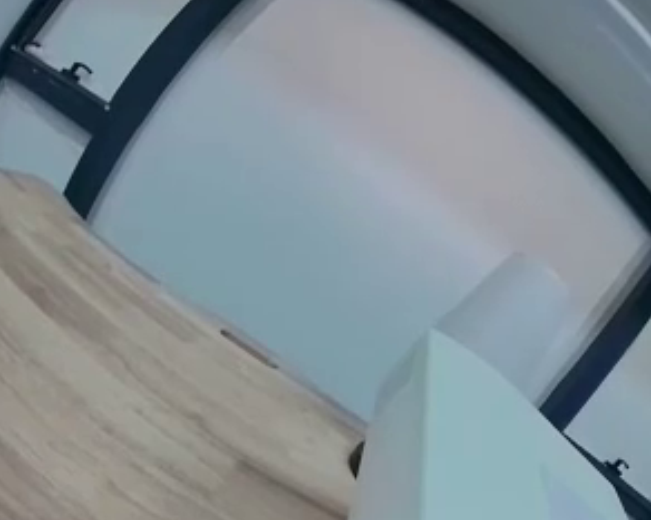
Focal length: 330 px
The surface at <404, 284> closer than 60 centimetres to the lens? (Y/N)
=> N
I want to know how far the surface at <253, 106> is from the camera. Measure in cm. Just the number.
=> 105.3
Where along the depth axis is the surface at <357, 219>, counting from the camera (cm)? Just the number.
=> 97.3
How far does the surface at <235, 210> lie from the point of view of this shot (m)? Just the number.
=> 1.031
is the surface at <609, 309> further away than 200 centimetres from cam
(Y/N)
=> N
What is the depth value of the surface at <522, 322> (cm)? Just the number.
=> 33.5
